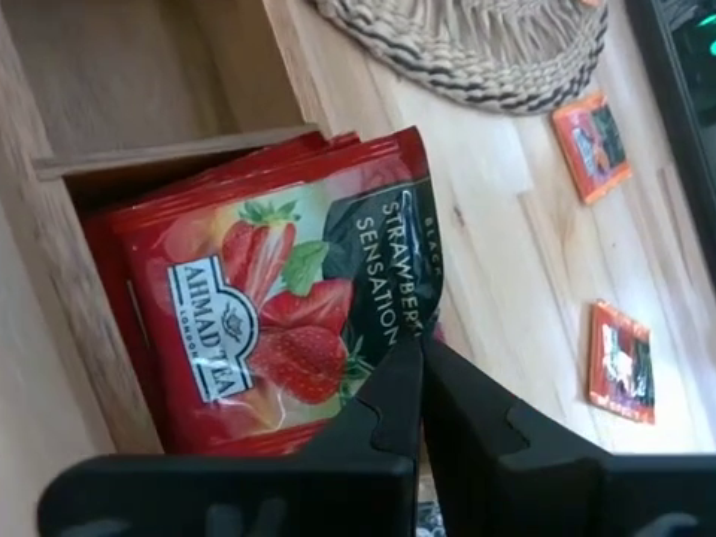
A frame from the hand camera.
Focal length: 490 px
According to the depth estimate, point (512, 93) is 27.9 cm from the camera.
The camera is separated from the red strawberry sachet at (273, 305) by 11.5 cm.
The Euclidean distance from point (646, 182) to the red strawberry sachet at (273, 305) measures 37.1 cm.
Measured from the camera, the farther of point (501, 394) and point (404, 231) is point (404, 231).
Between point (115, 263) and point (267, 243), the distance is 3.5 cm.
